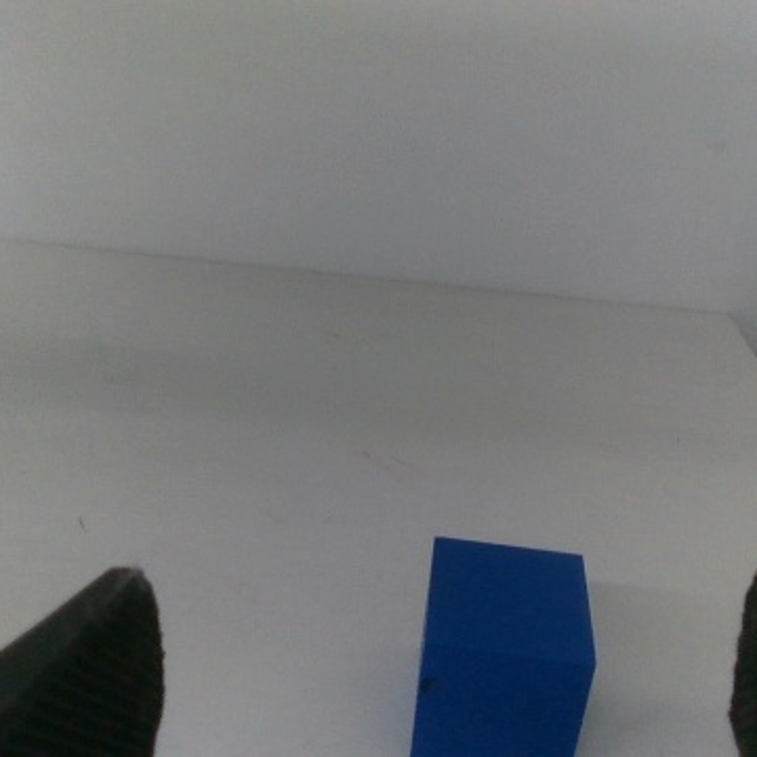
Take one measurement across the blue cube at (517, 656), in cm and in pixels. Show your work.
Real size ≈ 4.7 cm
Edge pixels: (424, 646), (593, 665)
Size in pixels = √((593 - 424)² + (665 - 646)²) = 170 px
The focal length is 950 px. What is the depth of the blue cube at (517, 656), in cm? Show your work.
Distance from the camera = focal length · real size / size in pixels = 950 · 4.7 / 170 = 26.3 cm
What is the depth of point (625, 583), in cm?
37.4
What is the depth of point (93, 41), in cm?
59.3
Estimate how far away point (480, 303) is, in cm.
63.2
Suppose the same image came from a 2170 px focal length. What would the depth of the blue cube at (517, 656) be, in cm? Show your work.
Distance from the camera = focal length · real size / size in pixels = 2170 · 4.7 / 170 = 60.0 cm
